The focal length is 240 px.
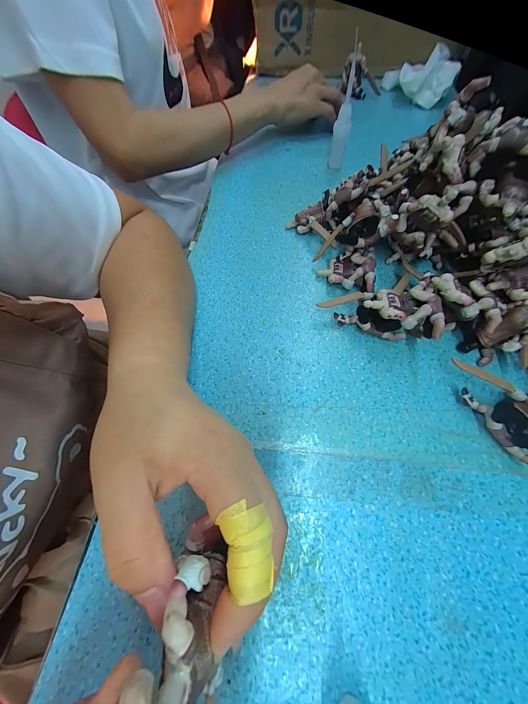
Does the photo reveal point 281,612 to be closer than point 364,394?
Yes

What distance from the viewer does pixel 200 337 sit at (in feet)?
0.819

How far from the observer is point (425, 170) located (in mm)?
221

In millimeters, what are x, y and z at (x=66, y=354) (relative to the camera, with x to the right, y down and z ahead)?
(-167, 3, 202)

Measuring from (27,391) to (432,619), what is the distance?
0.307 meters

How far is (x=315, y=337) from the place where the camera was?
0.241 m

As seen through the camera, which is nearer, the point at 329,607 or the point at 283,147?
the point at 329,607

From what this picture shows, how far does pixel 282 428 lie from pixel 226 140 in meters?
0.385

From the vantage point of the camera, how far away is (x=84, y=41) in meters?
0.239

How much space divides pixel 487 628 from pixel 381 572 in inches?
2.55

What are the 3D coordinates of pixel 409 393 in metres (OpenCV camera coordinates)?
(0.129, 0.037, 0.213)

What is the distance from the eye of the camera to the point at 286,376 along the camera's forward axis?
226mm

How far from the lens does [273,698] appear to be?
0.141 m

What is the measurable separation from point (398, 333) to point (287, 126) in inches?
15.40

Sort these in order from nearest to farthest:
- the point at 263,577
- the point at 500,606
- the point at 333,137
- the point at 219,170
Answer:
1. the point at 263,577
2. the point at 500,606
3. the point at 333,137
4. the point at 219,170

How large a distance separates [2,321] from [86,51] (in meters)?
0.294

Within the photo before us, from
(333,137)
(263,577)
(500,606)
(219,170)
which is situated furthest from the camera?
(219,170)

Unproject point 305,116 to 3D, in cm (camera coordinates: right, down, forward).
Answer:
(6.4, -36.8, 37.3)

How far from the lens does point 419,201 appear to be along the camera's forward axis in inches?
7.98

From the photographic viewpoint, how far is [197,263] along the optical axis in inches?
11.48

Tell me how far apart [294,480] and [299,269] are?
0.715 ft

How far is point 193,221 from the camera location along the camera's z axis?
0.453 meters

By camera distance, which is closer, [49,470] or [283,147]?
[49,470]
